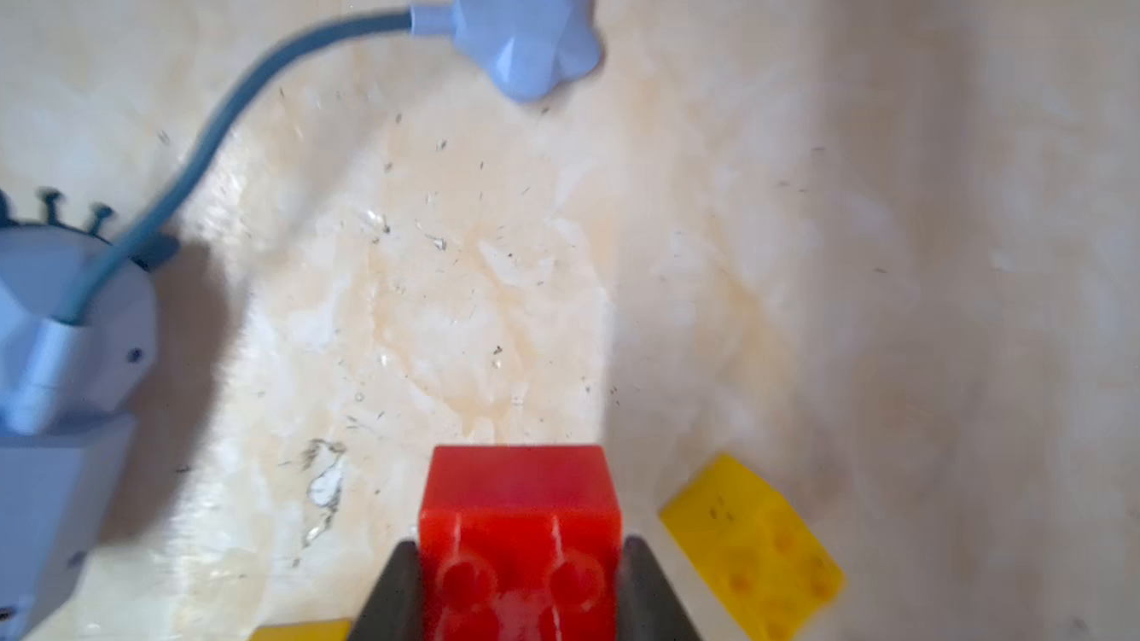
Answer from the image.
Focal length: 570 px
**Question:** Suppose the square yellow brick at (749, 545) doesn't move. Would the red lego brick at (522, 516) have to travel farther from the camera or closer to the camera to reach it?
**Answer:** farther

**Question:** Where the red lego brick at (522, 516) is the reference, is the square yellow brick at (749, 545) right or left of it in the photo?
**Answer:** right

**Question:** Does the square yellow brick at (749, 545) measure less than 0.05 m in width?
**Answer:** yes

